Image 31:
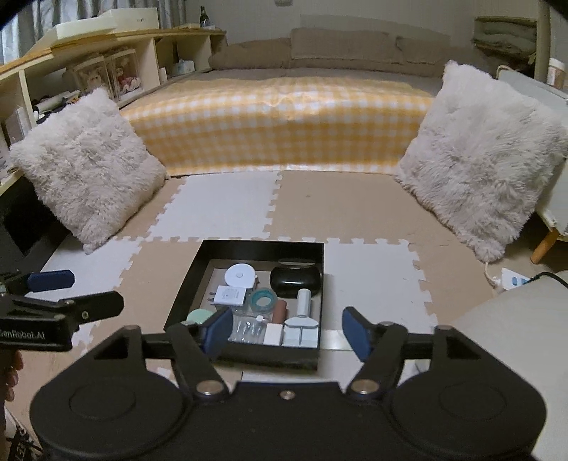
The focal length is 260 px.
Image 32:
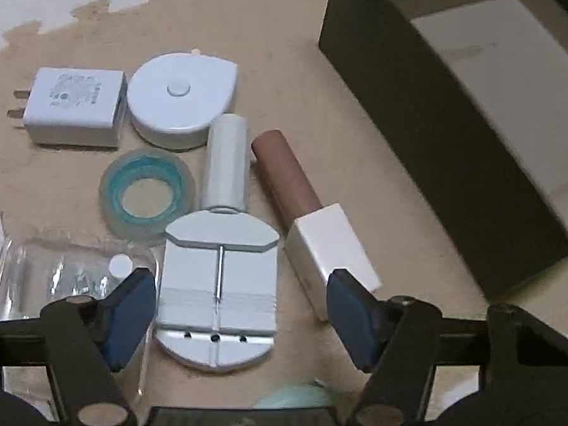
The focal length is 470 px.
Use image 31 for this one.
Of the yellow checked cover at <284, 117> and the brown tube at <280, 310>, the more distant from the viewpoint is the yellow checked cover.
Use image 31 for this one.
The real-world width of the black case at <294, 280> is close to 51 mm.
